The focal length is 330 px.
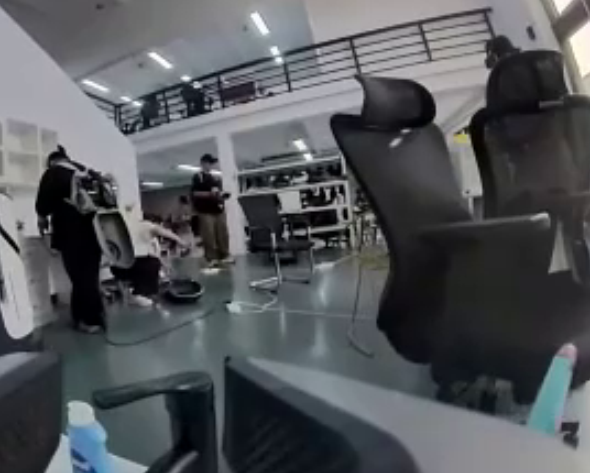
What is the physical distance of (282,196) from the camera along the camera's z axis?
444.8cm

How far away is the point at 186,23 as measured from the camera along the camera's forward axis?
18.451 feet

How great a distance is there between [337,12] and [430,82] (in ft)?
6.616

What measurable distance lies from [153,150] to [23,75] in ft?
12.497

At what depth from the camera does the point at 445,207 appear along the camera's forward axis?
3.519 ft

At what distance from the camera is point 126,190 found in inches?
166.18

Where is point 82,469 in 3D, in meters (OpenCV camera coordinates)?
(-0.205, 0.277, 0.288)

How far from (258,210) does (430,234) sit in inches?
113.10

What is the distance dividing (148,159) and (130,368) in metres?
5.730

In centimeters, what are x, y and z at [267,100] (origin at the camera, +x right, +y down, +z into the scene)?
(-35.5, -229.9, 555.2)

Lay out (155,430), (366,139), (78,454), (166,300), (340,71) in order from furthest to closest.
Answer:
(340,71), (166,300), (155,430), (366,139), (78,454)

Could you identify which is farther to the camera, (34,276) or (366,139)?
(34,276)

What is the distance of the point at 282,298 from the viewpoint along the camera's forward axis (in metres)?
3.097

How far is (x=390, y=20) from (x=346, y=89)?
155.7 cm

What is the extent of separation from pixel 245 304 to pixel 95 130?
114.05 inches

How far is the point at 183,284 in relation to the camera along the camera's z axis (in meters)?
3.291

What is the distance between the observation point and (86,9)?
16.223 feet

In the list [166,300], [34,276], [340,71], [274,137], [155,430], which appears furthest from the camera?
[274,137]

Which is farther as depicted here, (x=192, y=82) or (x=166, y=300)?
(x=192, y=82)

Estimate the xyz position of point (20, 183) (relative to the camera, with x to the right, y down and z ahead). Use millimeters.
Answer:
(-2301, -432, 2168)

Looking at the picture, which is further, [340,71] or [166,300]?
[340,71]

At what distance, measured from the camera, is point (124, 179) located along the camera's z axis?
13.693 ft

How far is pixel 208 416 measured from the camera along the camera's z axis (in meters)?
0.262
